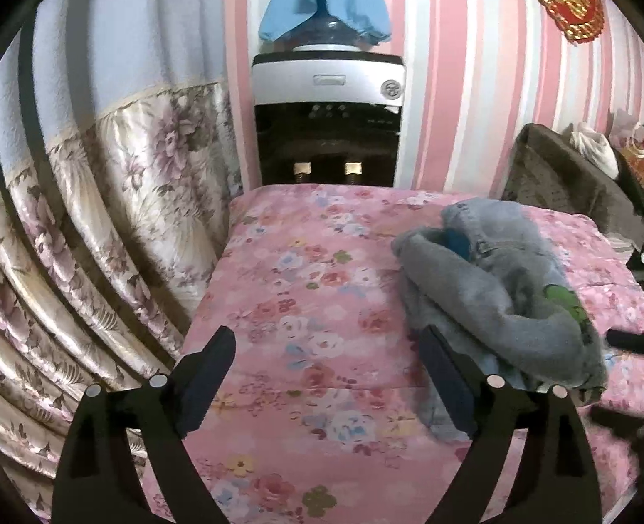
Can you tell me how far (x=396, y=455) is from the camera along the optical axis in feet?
0.55

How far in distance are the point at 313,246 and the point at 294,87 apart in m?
0.38

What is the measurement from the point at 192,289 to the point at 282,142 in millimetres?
398

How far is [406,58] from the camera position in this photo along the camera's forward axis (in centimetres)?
63.6

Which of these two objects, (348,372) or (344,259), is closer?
(348,372)

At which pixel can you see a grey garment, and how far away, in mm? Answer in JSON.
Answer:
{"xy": [504, 294], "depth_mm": 169}

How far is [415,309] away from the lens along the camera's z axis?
0.26 m

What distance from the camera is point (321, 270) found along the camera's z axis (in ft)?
1.12

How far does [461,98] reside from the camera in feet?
2.32

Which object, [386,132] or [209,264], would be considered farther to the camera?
[386,132]

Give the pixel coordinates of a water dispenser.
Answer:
[328, 119]

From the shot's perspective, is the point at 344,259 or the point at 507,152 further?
the point at 507,152

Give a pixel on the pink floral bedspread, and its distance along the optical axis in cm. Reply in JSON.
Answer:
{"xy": [309, 311], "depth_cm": 29.2}

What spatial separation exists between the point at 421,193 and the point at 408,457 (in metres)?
0.49

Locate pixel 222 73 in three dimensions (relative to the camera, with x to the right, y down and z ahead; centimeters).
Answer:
(-33.3, -62.4, 63.4)

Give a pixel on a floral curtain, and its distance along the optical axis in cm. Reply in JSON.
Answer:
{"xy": [118, 202], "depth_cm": 30.1}

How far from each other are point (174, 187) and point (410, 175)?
0.87 meters

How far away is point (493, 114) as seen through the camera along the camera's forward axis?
0.72 metres

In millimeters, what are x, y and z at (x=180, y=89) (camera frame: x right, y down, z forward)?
(-283, -341, 365)

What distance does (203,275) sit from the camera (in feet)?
1.57

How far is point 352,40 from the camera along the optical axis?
0.50 metres
